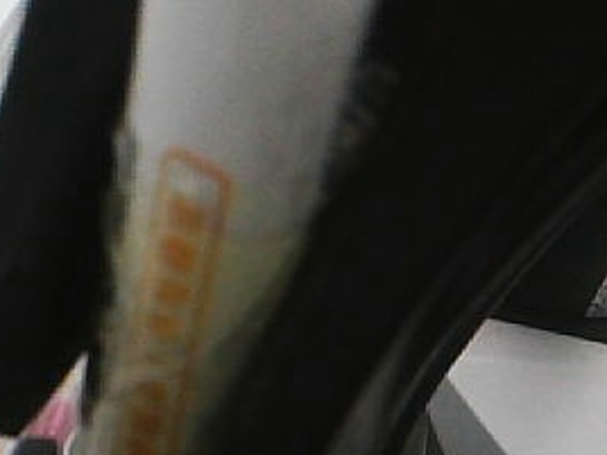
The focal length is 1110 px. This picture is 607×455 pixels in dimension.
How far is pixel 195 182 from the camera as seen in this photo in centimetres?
7.6

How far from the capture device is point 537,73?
0.077 meters

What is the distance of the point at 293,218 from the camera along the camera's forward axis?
0.078 m

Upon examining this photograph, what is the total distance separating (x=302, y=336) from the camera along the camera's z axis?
0.265 ft

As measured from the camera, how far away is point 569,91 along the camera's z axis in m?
0.077

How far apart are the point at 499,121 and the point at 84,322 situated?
1.44 inches

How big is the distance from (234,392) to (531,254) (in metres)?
0.029

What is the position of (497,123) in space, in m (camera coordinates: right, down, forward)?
(0.013, -0.007, 0.078)

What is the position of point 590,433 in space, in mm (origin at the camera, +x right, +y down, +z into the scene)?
(106, 77, 441)

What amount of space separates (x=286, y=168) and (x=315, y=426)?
0.77 inches

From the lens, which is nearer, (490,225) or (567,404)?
(490,225)

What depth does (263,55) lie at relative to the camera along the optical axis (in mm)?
72

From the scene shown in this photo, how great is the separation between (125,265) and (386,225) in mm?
19

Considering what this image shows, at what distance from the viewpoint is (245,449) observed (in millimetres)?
84

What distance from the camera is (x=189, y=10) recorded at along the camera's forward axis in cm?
7.2

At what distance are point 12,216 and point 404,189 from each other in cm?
3.0

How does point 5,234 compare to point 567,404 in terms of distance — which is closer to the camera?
point 5,234

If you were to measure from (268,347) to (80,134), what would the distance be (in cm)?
2.1

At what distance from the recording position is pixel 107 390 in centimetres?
8.6

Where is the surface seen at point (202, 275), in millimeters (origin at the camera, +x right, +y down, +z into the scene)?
(-7, 3, 79)

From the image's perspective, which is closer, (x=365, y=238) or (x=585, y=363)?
(x=365, y=238)
